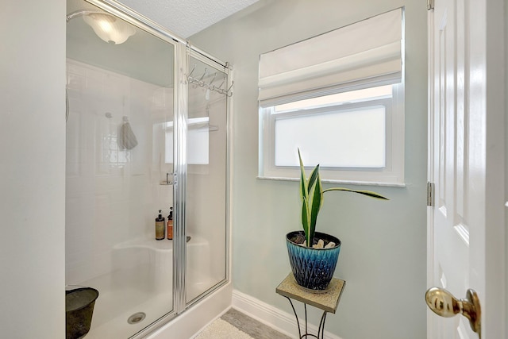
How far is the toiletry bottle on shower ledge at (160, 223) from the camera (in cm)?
162.6
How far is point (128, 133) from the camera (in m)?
1.570
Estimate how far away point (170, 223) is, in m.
1.519
